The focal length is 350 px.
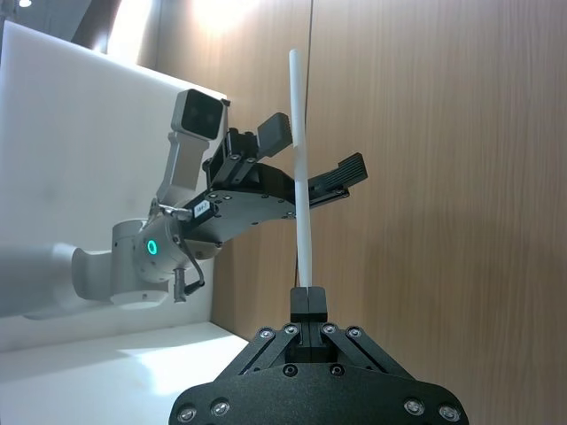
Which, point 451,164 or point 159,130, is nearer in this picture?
point 451,164

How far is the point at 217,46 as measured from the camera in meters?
1.13

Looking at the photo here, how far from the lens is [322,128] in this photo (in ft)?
2.45

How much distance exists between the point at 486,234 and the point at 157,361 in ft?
2.20

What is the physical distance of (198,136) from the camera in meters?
0.34

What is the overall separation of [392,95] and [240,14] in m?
0.65

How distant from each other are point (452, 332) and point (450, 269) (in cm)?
9.4

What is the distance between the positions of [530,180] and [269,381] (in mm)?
483

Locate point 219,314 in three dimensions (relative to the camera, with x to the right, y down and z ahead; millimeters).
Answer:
(-196, 304, 1034)

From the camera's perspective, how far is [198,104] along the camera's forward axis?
1.087ft

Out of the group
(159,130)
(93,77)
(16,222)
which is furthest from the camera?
(159,130)

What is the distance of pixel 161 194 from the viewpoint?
1.127 feet

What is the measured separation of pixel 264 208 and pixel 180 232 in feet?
0.25

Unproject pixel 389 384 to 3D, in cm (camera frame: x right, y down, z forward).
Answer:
(3.2, 5.3, 10.7)

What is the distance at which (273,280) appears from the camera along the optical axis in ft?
2.78

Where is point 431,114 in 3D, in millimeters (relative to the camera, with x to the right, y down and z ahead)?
(237, -160, 563)

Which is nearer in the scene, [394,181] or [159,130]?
[394,181]

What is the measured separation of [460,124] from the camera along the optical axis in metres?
0.53

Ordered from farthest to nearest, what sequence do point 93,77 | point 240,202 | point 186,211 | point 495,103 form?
point 93,77 > point 495,103 > point 186,211 > point 240,202

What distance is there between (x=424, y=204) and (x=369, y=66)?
291 millimetres

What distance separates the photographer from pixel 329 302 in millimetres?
709

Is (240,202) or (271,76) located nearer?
(240,202)

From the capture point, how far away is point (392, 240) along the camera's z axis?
605 millimetres
